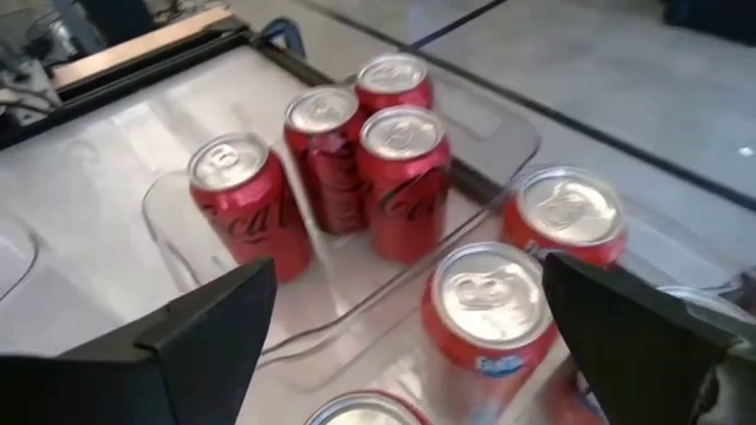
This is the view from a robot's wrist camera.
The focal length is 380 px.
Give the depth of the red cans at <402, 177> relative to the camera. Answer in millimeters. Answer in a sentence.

Seen from the camera, the red cans at <402, 177> lies at a depth of 246 mm.

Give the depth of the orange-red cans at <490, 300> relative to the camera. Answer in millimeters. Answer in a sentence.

Seen from the camera, the orange-red cans at <490, 300> lies at a depth of 181 mm.

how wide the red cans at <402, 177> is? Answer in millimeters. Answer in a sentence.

To fit around the red cans at <402, 177>, the fingers should spread 55 mm.

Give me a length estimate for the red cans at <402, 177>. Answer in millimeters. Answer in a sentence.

Taking its longest dimension, the red cans at <402, 177> measures about 123 mm.

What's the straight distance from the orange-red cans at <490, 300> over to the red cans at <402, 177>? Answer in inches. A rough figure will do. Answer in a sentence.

The 3D distance between the orange-red cans at <490, 300> and the red cans at <402, 177> comes to 4 in.

